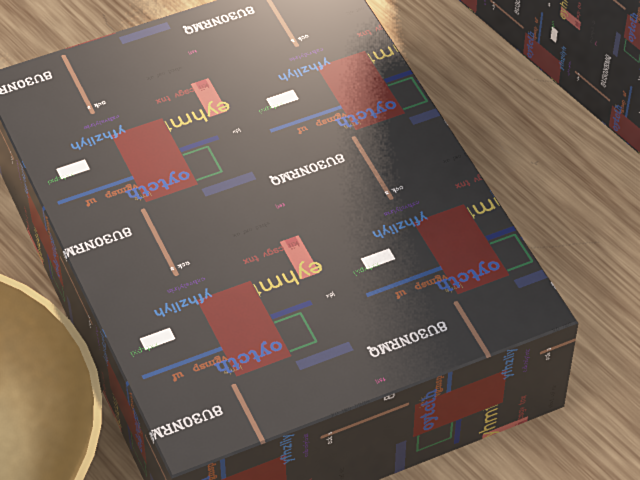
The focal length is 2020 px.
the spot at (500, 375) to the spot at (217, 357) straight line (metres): 0.107
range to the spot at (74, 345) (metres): 0.766
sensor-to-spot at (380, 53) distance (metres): 0.844
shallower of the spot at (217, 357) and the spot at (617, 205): spot at (217, 357)
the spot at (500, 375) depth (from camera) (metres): 0.762
